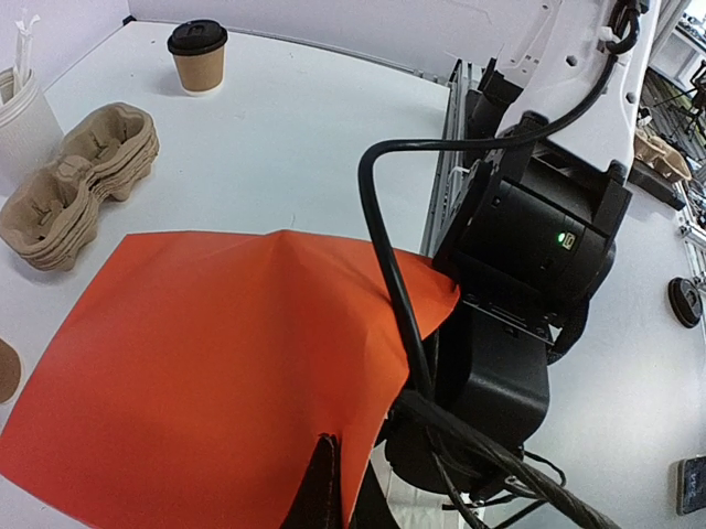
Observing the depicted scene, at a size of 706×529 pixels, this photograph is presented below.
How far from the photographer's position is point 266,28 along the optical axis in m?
0.650

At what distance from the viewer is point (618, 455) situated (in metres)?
0.323

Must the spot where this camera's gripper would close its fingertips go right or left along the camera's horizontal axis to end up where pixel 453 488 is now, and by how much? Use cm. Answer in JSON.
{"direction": "right", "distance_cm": 5.2}

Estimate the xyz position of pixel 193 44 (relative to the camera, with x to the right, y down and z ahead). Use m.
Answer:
(-0.205, -0.295, 0.433)

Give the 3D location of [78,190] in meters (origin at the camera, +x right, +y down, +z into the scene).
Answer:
(-0.277, -0.072, 0.324)

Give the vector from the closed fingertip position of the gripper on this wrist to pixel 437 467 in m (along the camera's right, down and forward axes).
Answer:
(0.042, 0.039, 0.051)

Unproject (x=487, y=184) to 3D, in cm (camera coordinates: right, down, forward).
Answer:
(6.5, -3.3, 15.8)

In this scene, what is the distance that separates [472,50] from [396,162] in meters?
0.322

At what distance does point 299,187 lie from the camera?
44.8 centimetres

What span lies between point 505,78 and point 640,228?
1.232ft

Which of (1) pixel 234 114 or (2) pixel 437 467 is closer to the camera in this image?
(2) pixel 437 467

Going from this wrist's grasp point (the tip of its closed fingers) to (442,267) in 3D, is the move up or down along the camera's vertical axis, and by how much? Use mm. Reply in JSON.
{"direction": "up", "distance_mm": 48}

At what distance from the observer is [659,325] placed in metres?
0.421

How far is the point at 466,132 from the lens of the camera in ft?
1.690

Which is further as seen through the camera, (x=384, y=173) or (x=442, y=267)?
(x=384, y=173)

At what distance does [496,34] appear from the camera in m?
0.553

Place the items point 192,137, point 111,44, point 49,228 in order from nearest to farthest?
1. point 49,228
2. point 192,137
3. point 111,44

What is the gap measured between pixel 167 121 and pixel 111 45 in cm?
33.3

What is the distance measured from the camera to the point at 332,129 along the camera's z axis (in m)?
0.509

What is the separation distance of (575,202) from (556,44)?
8.3 centimetres

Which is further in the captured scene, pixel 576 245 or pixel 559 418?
pixel 559 418

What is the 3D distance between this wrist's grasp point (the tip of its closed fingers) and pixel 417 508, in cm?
26.1

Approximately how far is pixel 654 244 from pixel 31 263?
2.927 ft

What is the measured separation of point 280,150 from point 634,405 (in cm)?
58.0

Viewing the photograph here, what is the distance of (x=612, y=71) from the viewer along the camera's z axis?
142mm

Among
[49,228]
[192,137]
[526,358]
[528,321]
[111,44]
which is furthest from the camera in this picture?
[111,44]

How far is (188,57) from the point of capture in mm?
444
